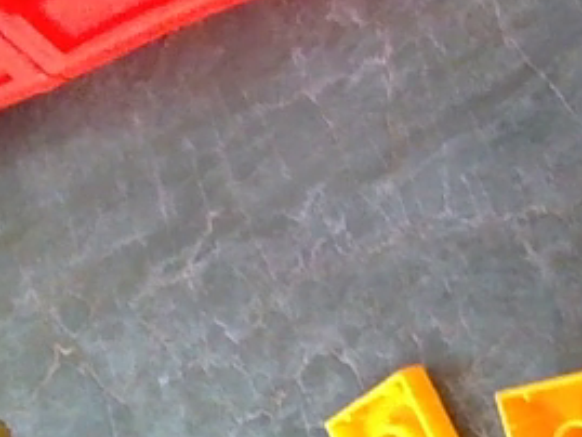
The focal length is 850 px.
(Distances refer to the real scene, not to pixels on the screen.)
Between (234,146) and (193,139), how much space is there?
0.02 m

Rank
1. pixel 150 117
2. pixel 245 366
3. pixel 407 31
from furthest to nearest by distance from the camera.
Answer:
pixel 150 117 > pixel 245 366 > pixel 407 31

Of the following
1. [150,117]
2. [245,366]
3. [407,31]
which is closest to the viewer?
[407,31]

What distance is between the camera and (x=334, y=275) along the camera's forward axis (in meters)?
0.25

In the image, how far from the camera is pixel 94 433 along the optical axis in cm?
34.0

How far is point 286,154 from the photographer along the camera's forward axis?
262mm

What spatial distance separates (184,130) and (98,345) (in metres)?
0.09

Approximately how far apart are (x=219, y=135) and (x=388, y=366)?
9.7cm

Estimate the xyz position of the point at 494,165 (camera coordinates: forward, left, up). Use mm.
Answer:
(209, -51, 13)

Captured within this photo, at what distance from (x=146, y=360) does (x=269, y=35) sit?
0.12 m

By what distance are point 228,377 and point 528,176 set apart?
0.13 meters

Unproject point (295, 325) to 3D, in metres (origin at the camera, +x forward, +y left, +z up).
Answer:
(0.262, -0.002, -0.032)

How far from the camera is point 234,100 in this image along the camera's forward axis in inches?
10.95

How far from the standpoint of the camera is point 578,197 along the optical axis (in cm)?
19.2

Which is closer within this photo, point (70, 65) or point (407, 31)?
point (407, 31)

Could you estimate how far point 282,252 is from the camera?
26.5 cm

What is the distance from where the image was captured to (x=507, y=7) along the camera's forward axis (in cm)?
20.4

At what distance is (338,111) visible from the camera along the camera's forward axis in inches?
9.69

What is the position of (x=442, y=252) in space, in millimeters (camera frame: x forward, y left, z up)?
(222, -40, -9)

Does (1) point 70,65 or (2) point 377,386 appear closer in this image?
(2) point 377,386

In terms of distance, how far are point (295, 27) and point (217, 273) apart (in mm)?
85

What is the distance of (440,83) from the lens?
8.66 inches
